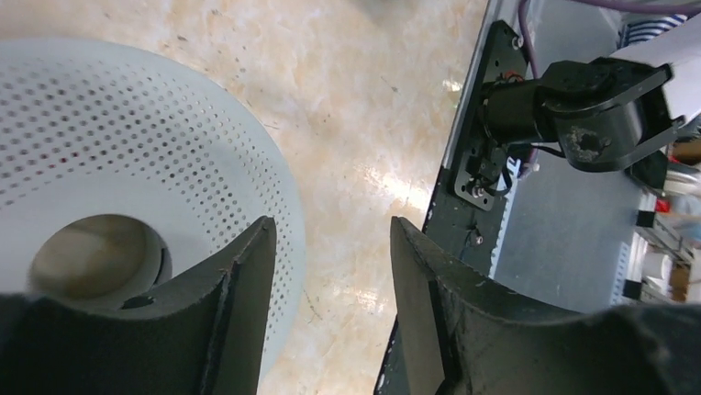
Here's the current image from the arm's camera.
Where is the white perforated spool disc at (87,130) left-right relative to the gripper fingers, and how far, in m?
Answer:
Left 0.101 m.
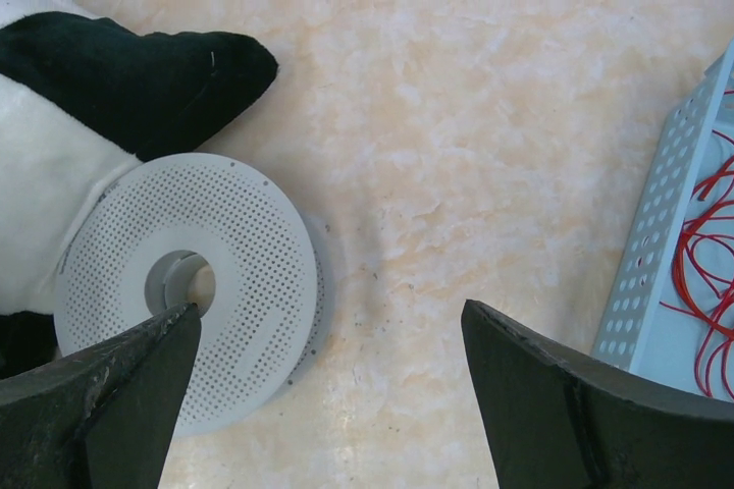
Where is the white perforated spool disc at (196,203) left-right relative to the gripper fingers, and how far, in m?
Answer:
Left 0.101 m.
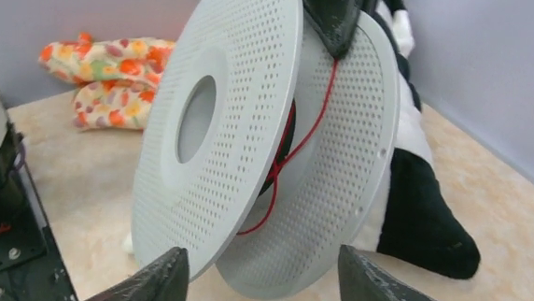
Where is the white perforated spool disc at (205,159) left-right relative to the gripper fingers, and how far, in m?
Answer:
Left 0.031 m.
